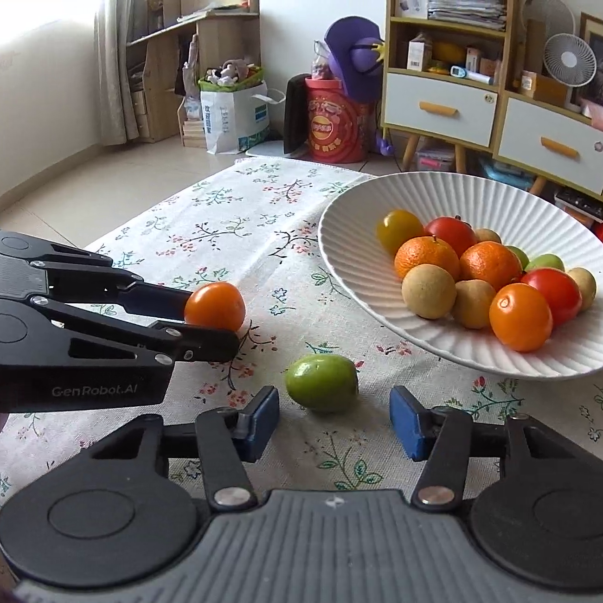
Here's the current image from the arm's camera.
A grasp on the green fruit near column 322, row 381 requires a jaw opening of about 3.1 centimetres.
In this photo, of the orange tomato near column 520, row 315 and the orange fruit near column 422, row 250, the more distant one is the orange fruit.
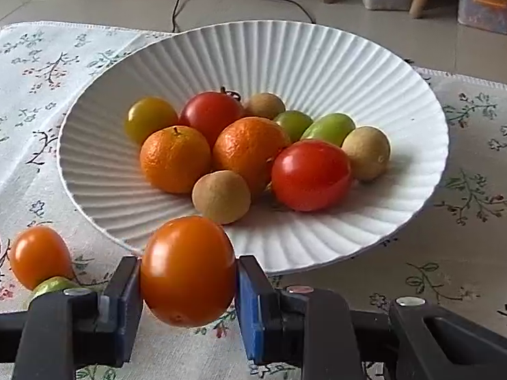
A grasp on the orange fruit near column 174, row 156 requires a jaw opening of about 3.5 centimetres.
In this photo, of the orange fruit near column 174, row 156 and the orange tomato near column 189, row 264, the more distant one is the orange fruit.
